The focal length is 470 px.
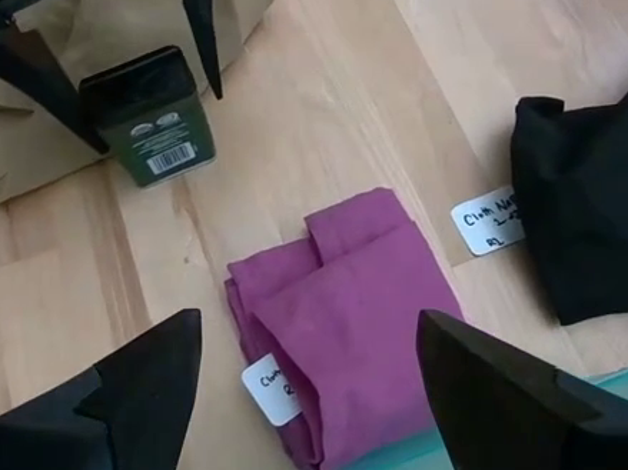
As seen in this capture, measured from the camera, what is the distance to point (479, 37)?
349mm

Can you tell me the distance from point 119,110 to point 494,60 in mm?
260

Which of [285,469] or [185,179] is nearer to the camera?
[285,469]

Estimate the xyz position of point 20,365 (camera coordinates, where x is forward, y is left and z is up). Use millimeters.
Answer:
(264, 180, -80)

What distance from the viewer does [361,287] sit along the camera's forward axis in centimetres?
25.1

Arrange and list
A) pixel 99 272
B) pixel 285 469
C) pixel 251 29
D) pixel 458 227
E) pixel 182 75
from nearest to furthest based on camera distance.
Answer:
pixel 182 75
pixel 285 469
pixel 99 272
pixel 458 227
pixel 251 29

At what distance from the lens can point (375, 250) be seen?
0.871 ft

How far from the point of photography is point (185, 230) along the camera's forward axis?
295 millimetres

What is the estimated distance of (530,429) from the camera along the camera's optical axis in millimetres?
69

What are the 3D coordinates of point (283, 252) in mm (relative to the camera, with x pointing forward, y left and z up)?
(278, 19, -10)

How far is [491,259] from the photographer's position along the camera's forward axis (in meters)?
0.30

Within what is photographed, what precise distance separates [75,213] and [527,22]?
34.7 cm

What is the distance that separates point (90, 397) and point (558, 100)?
0.34m

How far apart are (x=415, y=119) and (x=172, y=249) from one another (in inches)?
7.31

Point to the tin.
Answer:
[149,116]

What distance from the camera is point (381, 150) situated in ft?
1.04

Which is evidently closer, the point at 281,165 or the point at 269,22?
the point at 281,165

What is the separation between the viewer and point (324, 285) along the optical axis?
9.78 inches
